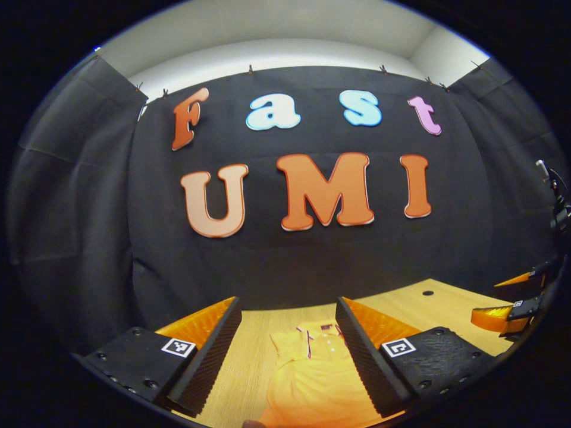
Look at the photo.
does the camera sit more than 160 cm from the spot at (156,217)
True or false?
False
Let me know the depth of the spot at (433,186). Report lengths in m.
Looks like 0.676 m.
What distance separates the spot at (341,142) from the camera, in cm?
Roughly 67.9 cm from the viewpoint.
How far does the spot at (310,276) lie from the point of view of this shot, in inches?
28.1 in.
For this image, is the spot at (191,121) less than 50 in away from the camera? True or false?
True
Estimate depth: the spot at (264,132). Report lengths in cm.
Approximately 68.0 cm.
